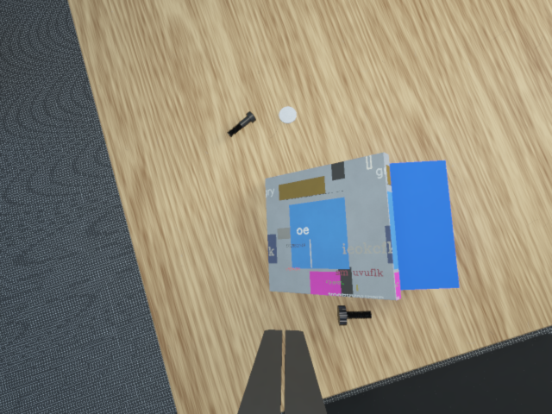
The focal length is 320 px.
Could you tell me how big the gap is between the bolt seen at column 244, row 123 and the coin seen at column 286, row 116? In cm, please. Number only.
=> 3.2
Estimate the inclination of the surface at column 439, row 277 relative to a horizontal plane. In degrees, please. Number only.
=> 0
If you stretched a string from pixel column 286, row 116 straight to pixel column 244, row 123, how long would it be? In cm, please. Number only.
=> 5.9
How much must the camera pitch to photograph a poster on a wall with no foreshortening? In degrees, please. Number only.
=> 83
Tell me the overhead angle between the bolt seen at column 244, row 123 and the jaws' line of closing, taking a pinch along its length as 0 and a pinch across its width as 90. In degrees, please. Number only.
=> 40
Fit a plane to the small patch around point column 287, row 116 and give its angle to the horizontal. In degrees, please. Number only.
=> 0
